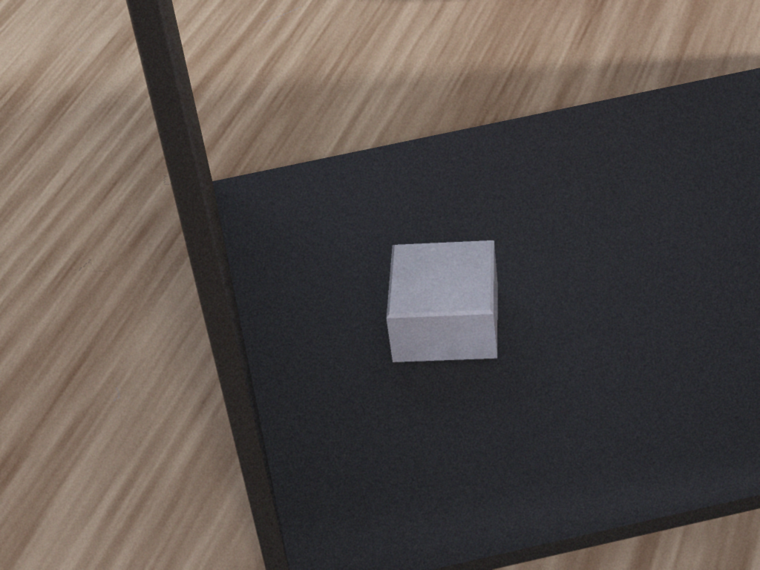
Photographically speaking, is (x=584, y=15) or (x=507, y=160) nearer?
(x=507, y=160)

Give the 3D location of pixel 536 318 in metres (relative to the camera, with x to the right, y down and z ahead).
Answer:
(0.043, 0.009, 0.448)

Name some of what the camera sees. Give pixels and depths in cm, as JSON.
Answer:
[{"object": "block", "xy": [443, 301], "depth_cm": 43.1}]

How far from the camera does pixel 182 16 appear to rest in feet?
1.960

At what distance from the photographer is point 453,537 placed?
0.393m

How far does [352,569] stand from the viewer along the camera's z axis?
1.277 ft

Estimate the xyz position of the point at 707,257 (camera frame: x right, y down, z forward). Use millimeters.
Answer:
(93, -8, 459)

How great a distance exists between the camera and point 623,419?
41.6 centimetres

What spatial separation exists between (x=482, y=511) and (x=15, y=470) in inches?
5.02

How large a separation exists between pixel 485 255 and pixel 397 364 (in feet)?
0.125

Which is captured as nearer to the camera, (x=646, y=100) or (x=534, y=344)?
(x=534, y=344)

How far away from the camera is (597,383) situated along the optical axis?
16.81 inches

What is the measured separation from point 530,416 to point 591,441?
1.8 centimetres

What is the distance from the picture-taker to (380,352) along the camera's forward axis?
0.445 metres

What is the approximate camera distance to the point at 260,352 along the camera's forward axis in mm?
450

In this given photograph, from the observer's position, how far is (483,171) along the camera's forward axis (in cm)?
50.0

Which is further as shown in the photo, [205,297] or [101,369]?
[101,369]

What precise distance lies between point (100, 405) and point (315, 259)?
7.7cm
